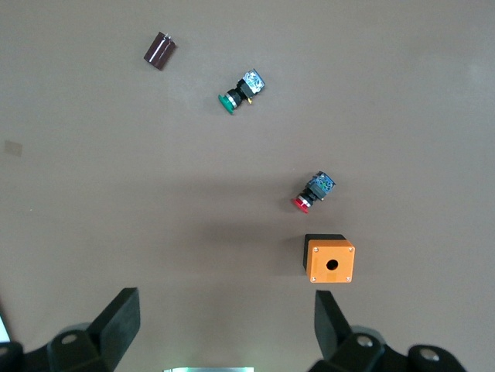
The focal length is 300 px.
<question>What's the forward offset of the green-capped button @ <240, 92> from the fingertips along the tool axis? Tell me briefly.</question>
<answer>Approximately 368 mm.</answer>
<question>How far does the red-capped button @ <313, 194> sit from the gripper fingertips? Tell me briefly.</question>
<answer>approx 410 mm</answer>
